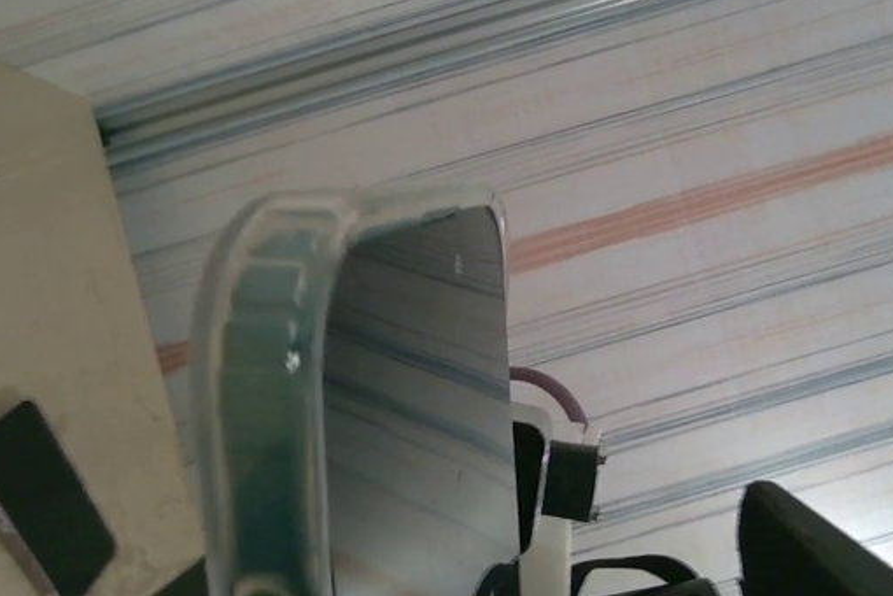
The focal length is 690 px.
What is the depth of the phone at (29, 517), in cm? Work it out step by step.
Physical span ≈ 6.5 cm
Edges: (1, 536), (81, 484)
Span in pixels = √((81 − 1)² + (536 − 484)²) = 95 px
Distance = focal length × physical span / span in pixels = 690 × 6.5 / 95 = 47.2 cm
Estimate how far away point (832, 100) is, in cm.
75.4
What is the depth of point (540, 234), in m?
0.76
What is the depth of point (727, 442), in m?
0.75
